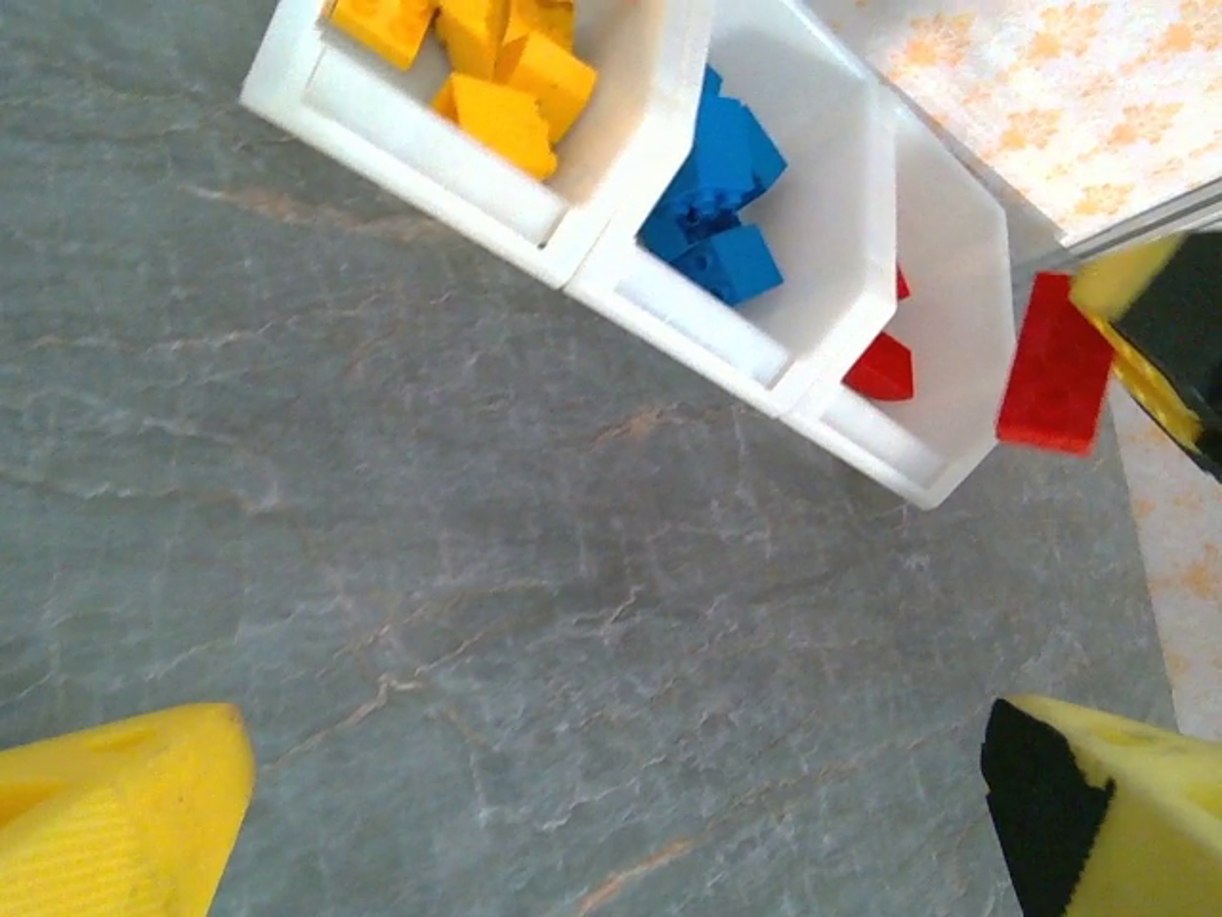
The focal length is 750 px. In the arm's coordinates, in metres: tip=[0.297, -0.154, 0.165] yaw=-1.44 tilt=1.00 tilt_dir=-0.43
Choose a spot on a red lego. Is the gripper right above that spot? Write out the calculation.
Red lego: at (1062, 362)
Where the gripper would land: (264, 734)
Error right in the image ≈ 0.216 m
Error up in the image ≈ 0.124 m
Image right, in the arm's axes = (cos(yaw), sin(yaw)) = (cos(-1.44), sin(-1.44)) = (0.130, -0.991)
Image up, in the arm's axes = (-sin(yaw), cos(yaw)) = (0.991, 0.130)
Move = error right × image right + error up × image up = 0.216 × (0.130, -0.991) + 0.124 × (0.991, 0.130) = (0.151, -0.198) m
New position = tip + move = (0.297, -0.154) + (0.151, -0.198) = (0.448, -0.352) m
Length of the move = √(0.151² + (-0.198)²) = 0.249 m
Lined up (within 0.02 m)? 0.249 ≥ 0.02, so no
